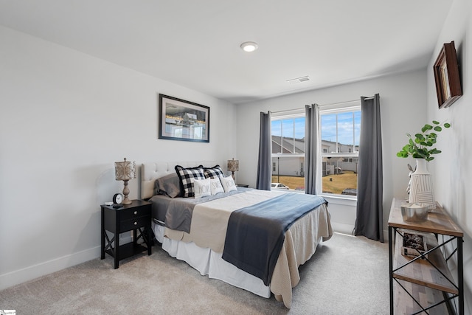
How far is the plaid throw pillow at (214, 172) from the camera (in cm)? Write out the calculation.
Edges: (204, 174), (222, 170)
Actual span ≈ 32.4 cm
Span in the image = √((222 - 204)² + (174 - 170)²) = 18 px
Focal length ≈ 220 px
Distance from the camera = focal length · actual span / span in the image = 220 · 32.4 / 18 = 396.0 cm
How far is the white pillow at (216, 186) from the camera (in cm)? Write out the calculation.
Edges: (212, 178), (216, 194)
Actual span ≈ 26.4 cm
Span in the image = √((216 - 212)² + (194 - 178)²) = 16 px
Distance from the camera = focal length · actual span / span in the image = 220 · 26.4 / 16 = 363.0 cm
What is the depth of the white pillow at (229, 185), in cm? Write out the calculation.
Edges: (219, 177), (237, 190)
Actual span ≈ 36.9 cm
Span in the image = √((237 - 219)² + (190 - 177)²) = 22 px
Distance from the camera = focal length · actual span / span in the image = 220 · 36.9 / 22 = 369.0 cm
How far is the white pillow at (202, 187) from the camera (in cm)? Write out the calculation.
Edges: (200, 179), (200, 197)
Actual span ≈ 26.9 cm
Span in the image = 197 - 179 = 18 px
Distance from the camera = focal length · actual span / span in the image = 220 · 26.9 / 18 = 328.8 cm
